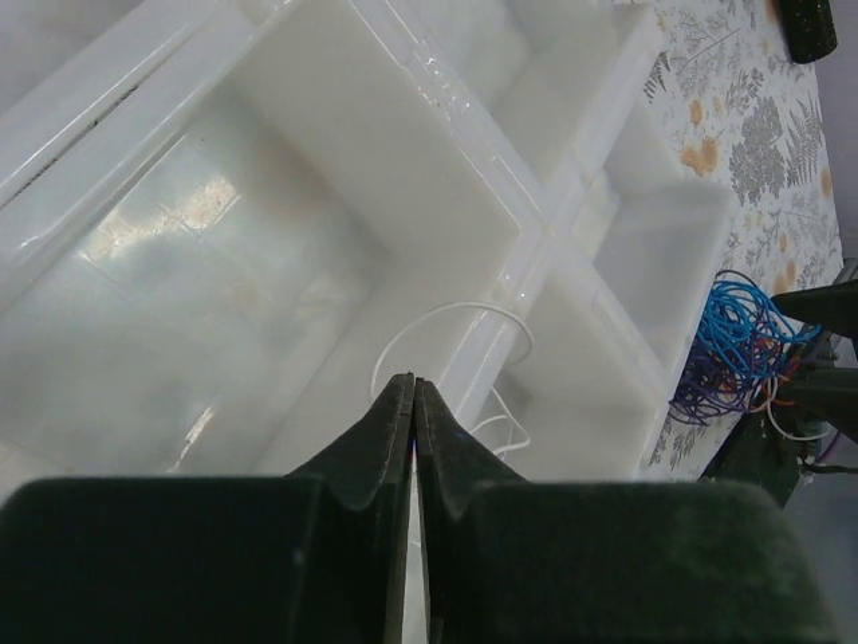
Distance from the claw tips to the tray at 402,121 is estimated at 9 cm.
